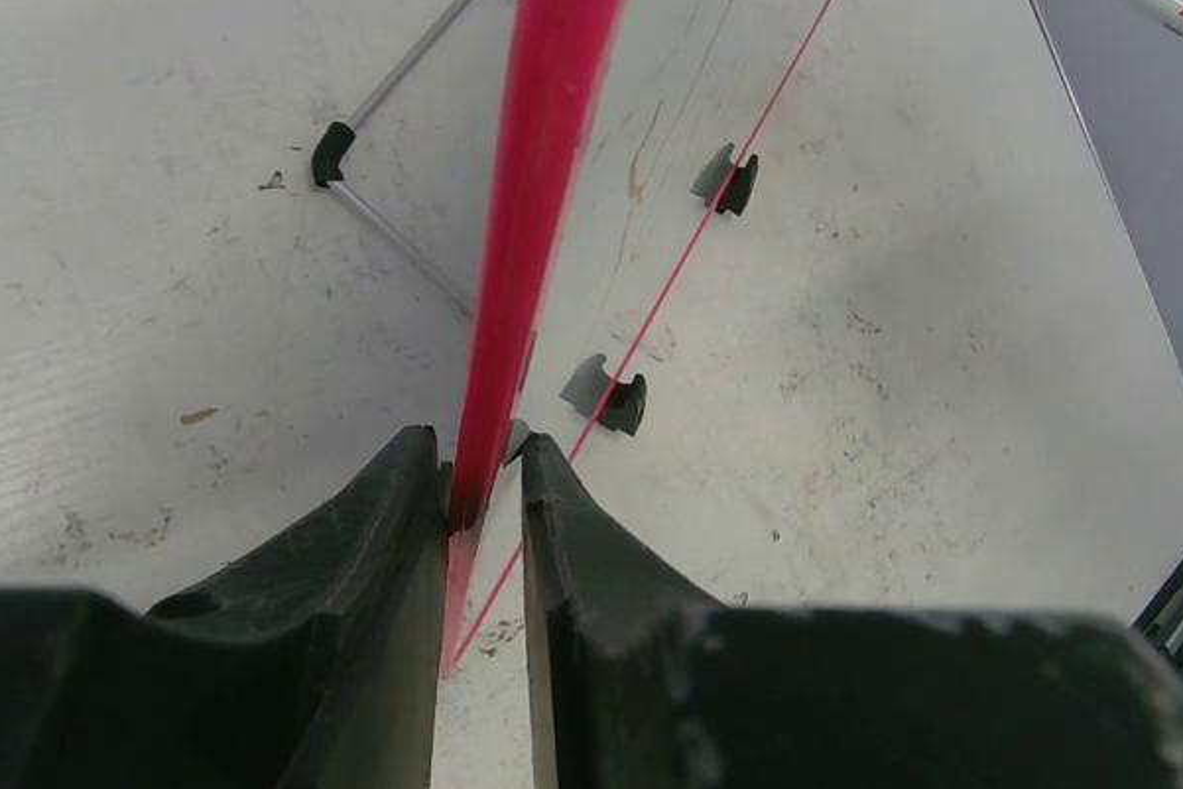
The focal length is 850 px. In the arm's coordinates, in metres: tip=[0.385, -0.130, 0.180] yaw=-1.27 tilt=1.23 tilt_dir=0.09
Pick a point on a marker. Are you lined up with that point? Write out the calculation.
Marker: pixel (1166, 0)
Going straight down, the gripper lands at: (242, 515)
Error right in the image ≈ 0.175 m
Error up in the image ≈ 0.128 m
Image right, in the arm's axes = (cos(yaw), sin(yaw)) = (cos(-1.27), sin(-1.27)) = (0.296, -0.955)
Image up, in the arm's axes = (-sin(yaw), cos(yaw)) = (0.955, 0.296)
Move = error right * image right + error up * image up = 0.175 * (0.296, -0.955) + 0.128 * (0.955, 0.296) = (0.174, -0.129) m
New position = tip + move = (0.385, -0.130) + (0.174, -0.129) = (0.559, -0.259) m
Distance to move = sqrt(0.174^2 + (-0.129)^2) = 0.217 m
Lined up (within 0.02 m)? 0.217 >= 0.02, so no
